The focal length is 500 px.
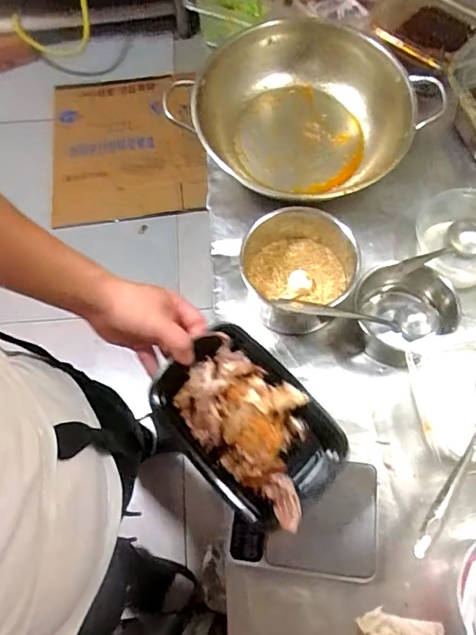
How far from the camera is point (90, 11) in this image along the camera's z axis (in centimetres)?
191.3

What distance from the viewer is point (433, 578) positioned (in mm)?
591

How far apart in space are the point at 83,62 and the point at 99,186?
46.9 cm

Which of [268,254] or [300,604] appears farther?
[268,254]

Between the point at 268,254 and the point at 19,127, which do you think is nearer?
the point at 268,254

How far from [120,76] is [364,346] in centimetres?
162.6

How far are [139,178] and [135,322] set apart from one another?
53.82 inches

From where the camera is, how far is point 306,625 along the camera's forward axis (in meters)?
0.586

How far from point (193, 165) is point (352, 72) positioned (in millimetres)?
959

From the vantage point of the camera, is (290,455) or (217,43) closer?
(290,455)

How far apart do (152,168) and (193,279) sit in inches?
16.11

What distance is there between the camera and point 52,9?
6.241ft

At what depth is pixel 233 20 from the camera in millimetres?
828

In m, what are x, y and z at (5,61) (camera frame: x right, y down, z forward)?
(-0.882, -0.971, 1.910)

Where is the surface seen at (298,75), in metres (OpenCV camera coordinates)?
(0.102, -0.405, 0.842)

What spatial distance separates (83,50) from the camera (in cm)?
184.9

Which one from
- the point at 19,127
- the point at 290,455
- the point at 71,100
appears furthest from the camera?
the point at 19,127

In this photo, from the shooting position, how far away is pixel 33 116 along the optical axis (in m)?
2.075

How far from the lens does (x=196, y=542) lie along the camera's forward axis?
1.329 meters

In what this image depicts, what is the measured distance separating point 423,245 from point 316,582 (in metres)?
0.489

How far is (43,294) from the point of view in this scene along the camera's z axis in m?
0.519

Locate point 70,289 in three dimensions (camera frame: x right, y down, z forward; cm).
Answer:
(-17.1, -2.9, 51.4)

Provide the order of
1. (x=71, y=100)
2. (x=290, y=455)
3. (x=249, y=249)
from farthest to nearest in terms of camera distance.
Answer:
(x=71, y=100) → (x=249, y=249) → (x=290, y=455)
